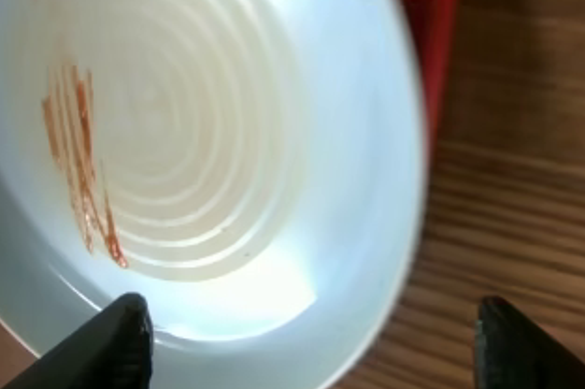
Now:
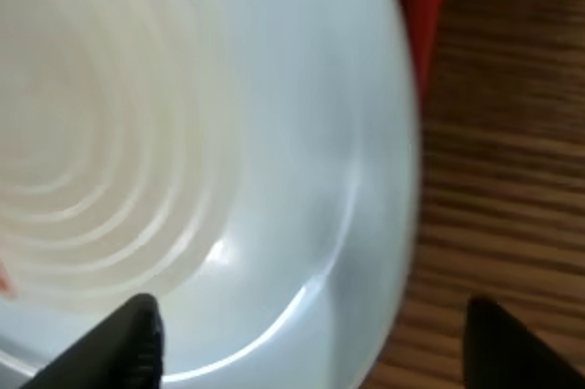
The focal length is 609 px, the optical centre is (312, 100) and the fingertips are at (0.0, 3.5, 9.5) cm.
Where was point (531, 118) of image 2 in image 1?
[527, 142]
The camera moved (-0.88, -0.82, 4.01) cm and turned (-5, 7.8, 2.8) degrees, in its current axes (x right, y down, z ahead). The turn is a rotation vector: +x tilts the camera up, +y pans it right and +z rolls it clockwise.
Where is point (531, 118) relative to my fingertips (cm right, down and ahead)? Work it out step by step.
Match in image 1: (527, 142)
Lens distortion: small
Corrected for the turn = (527, 142) rotated by (5, -7.8, -2.8) degrees = (438, 80)
Shift in x = 438 − 531 = -93 px
Pixels from centre = 438 − 312 = 126 px
Depth = (focal length × move right − pixels from centre × move ahead) / shift = (609 × (-0.88) − 126 × 4.01) / (-93) = (-535.92 − 505.26) / (-93) = -1041.18 / (-93) = 11.2 cm
Right of the camera = (x − centre x) × depth / focal length = (531 − 312) × 11.2 / 609 = 4.0 cm
Down from the camera = (y − centre y) × depth / focal length = (118 − 100) × 11.2 / 609 = 0.3 cm
Offset = (right, down, depth) − fingertips = (4.0, 0.3, 11.2) − (0.0, 3.5, 9.5) = (4.0, -3.2, 1.7) cm
Would closing now pinch that exact spot? no
